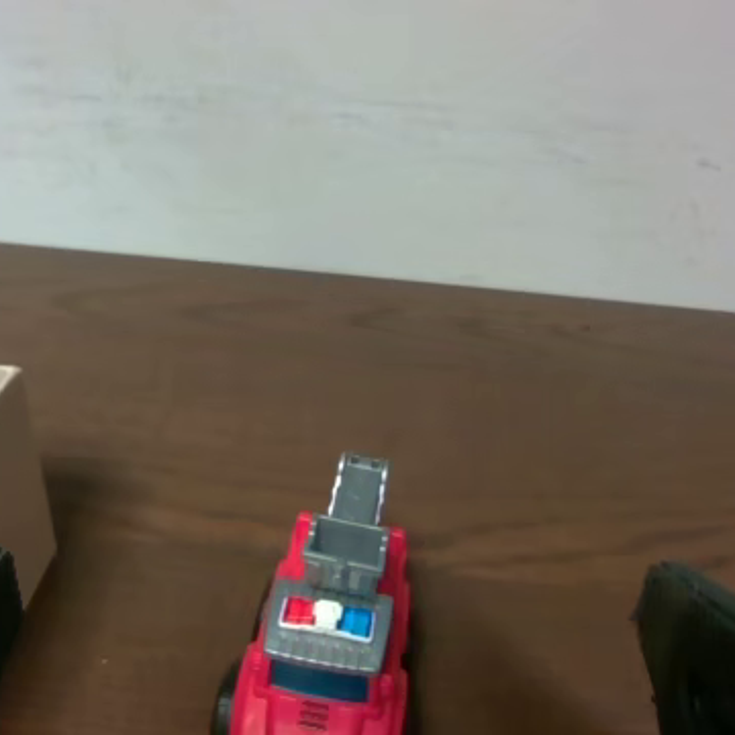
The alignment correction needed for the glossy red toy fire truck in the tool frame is 2 mm left and 107 mm down.
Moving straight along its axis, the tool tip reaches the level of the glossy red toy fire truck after 78 mm.
